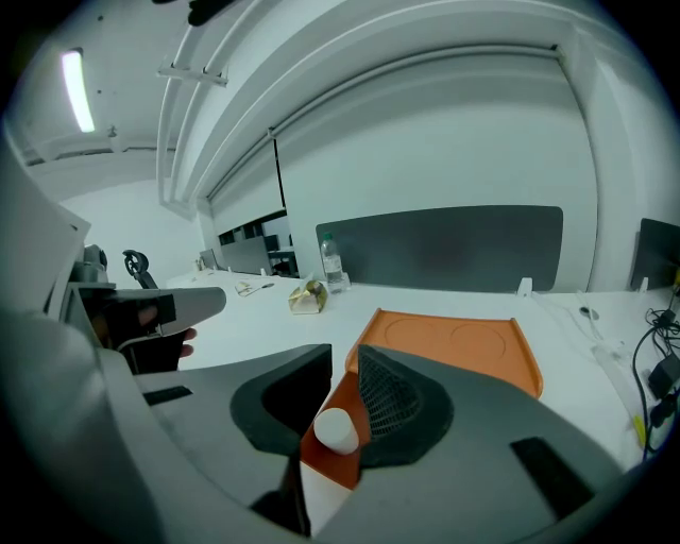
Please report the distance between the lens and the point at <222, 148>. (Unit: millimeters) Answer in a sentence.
The estimated depth of the point at <222, 148> from the camera is 1028mm.
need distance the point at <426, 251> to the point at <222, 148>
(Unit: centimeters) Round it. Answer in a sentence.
The actual distance between the point at <426, 251> and the point at <222, 148> is close to 173cm.
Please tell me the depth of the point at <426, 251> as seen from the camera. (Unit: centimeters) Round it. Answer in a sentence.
The point at <426, 251> lies at roughly 43cm from the camera.
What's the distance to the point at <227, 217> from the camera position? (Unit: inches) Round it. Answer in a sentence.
The camera is separated from the point at <227, 217> by 67in.
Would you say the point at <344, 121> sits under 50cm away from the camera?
no
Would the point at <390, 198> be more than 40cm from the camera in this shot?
yes
